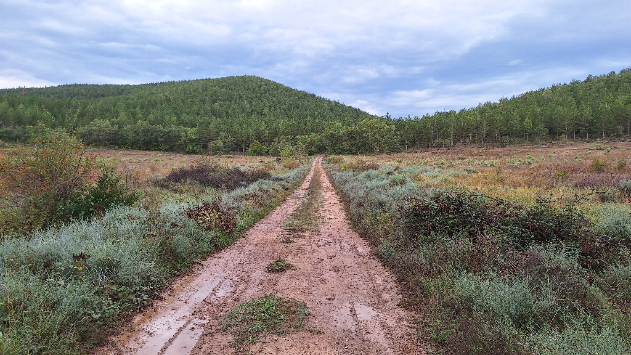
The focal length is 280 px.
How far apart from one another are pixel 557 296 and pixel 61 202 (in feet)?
29.5

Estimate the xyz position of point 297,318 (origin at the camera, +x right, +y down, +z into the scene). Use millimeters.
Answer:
(-251, 1980, 3961)

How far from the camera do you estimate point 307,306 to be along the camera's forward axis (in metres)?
4.34

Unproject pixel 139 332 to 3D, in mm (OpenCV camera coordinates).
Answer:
(-2270, 1989, 3633)

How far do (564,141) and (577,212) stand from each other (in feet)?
300

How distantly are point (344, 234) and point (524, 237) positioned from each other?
470 centimetres

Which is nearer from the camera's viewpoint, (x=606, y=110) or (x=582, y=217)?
(x=582, y=217)

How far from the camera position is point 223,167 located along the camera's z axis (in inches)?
838

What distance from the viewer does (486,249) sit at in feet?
15.1

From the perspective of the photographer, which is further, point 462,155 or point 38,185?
point 462,155

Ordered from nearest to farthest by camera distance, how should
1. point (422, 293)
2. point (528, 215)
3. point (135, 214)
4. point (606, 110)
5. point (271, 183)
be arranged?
point (422, 293)
point (528, 215)
point (135, 214)
point (271, 183)
point (606, 110)

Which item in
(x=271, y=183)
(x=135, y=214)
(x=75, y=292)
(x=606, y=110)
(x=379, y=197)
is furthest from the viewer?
(x=606, y=110)

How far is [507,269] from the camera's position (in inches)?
159

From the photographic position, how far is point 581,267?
4109mm

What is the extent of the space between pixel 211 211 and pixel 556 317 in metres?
7.73

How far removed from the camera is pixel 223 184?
15.8 meters

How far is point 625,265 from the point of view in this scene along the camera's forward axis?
13.9ft

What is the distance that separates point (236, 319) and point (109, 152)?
77113 mm

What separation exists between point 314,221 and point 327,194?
695cm

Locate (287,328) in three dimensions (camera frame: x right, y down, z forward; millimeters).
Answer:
(-363, 1989, 3725)

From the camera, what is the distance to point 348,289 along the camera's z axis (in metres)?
5.03

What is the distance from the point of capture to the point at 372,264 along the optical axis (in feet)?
20.5

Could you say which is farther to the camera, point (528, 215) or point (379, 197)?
point (379, 197)
